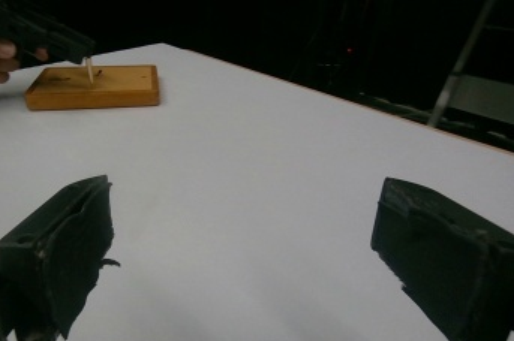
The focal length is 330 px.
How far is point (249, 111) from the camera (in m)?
0.443
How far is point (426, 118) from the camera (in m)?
1.795
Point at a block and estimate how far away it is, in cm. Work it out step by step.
Location: (125, 87)
Edges: (28, 89), (157, 84)
Span in the image = √((157 - 28)² + (89 - 84)²) = 129 px
Actual span ≈ 16.8 cm
Depth = focal length · actual span / span in the image = 330 · 16.8 / 129 = 43.0 cm
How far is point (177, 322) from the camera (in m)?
0.193
